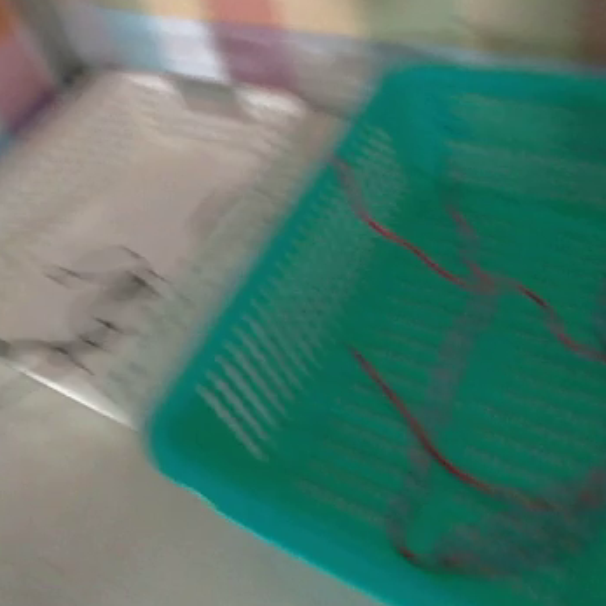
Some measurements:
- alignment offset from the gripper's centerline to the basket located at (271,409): right by 0.1 inches; down by 8.3 inches
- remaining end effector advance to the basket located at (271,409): 11.1 inches
